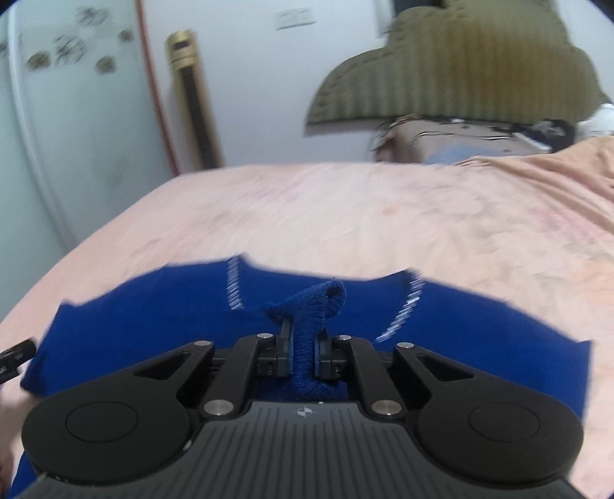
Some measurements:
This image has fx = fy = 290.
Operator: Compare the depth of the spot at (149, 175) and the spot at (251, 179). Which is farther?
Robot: spot at (149, 175)
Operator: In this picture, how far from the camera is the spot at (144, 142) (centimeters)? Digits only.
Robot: 113.6
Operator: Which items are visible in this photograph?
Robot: The photograph shows a blue garment, a pale pink covered surface, a black gripper, a tufted headboard, a tall gold and black object and a wall switch plate.
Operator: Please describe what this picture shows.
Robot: A black gripper holds up a pinched fold of a blue garment spread over a pale pink surface, with a tufted headboard and white walls in the blurred background.
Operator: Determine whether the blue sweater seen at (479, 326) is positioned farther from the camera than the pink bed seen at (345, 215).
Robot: no
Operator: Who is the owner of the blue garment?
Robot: The owner of the blue garment cannot be determined from the photograph.
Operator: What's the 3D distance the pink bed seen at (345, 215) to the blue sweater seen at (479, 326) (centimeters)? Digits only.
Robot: 23.5
